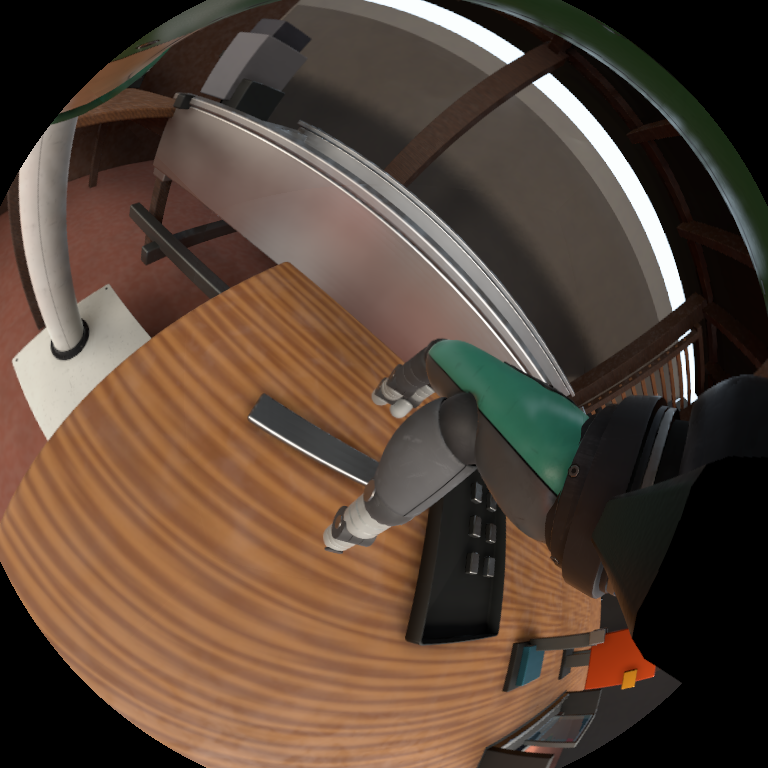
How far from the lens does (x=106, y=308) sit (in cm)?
44.0

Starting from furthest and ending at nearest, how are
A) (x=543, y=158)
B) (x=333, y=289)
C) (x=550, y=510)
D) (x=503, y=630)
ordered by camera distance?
(x=543, y=158)
(x=333, y=289)
(x=503, y=630)
(x=550, y=510)

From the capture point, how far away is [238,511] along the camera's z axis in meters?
0.172

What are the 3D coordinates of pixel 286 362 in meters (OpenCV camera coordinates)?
(-0.114, -0.025, 0.283)

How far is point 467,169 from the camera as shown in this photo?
8.541ft

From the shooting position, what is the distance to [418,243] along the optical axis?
53.3 centimetres

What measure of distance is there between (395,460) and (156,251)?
1250mm

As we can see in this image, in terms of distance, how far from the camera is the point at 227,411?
209mm

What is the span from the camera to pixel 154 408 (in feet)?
0.521

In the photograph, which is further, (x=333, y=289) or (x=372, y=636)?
(x=333, y=289)

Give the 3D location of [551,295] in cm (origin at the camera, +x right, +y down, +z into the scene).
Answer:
(275.0, -145.3, 338.5)

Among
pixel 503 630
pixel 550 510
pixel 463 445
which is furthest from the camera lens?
pixel 503 630

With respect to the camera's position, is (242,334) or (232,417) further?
(242,334)

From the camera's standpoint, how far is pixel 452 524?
1.039 feet

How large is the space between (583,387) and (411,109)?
15.140 feet

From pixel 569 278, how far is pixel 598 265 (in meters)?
0.617

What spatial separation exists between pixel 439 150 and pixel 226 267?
2070 millimetres

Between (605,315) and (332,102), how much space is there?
5817 millimetres

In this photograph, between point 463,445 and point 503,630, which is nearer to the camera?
point 463,445

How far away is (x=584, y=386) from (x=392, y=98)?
4951 mm

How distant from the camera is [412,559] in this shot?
0.251 metres

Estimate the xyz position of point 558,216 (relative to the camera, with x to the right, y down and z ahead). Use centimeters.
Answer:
(259.8, -249.4, 258.1)

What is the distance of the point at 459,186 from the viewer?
2811mm
